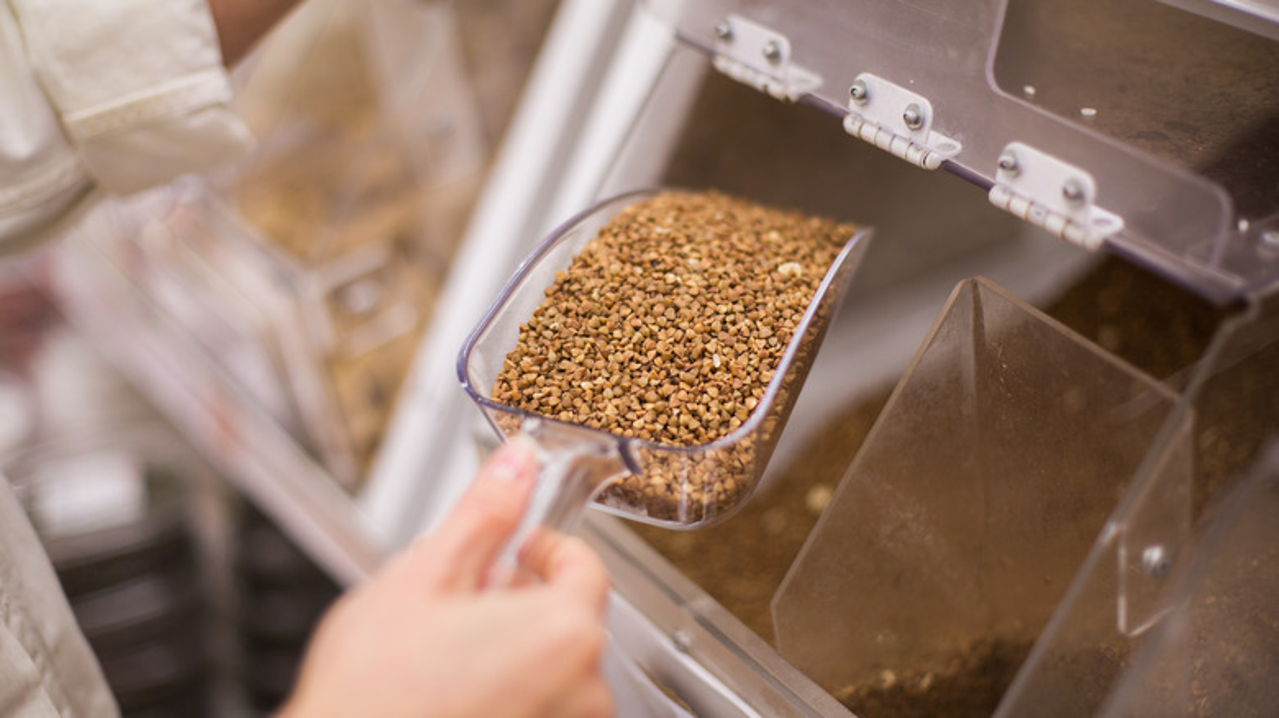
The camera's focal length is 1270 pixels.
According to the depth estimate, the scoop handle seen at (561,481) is 41.1cm from the camera.
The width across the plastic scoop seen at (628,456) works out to 11.4cm.
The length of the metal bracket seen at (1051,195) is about 4.6cm.
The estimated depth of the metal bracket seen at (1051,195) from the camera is 43.0cm.
